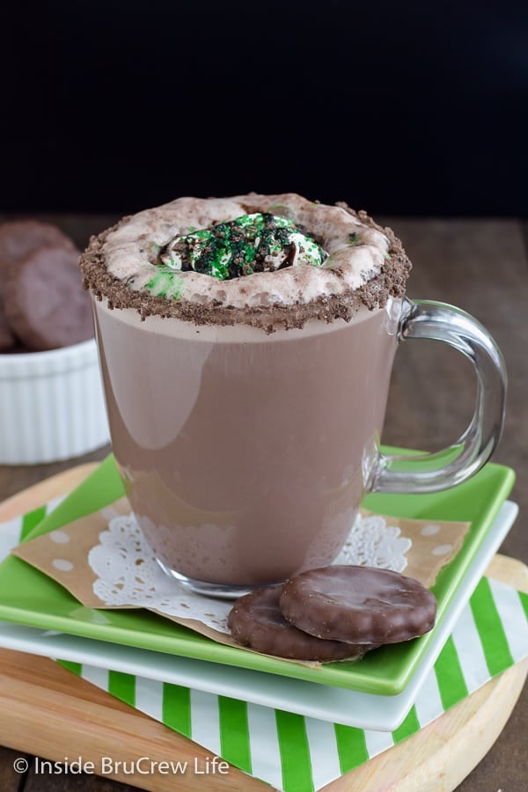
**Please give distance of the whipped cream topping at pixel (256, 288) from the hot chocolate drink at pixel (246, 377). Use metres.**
~0.027 m.

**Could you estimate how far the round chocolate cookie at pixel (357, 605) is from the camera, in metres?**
~0.432 m.

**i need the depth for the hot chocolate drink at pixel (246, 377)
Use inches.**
~17.0 in.

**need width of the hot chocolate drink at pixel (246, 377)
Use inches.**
~3.3 in.

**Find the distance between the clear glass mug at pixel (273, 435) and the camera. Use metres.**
~0.444 m.

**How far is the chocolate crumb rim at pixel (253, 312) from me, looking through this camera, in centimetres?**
~42.1 cm.

